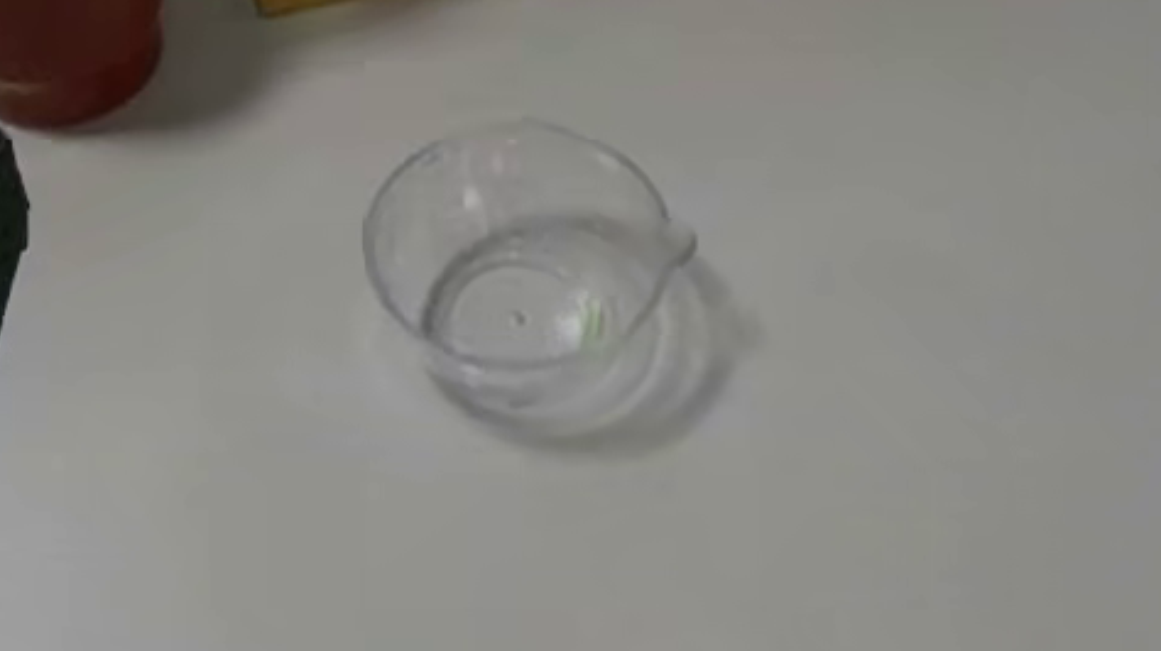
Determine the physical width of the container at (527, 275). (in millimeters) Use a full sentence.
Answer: Edge to edge, the container at (527, 275) spans 91 mm.
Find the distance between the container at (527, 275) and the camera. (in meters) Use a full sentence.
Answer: The container at (527, 275) has a depth from the camera of 0.484 m.
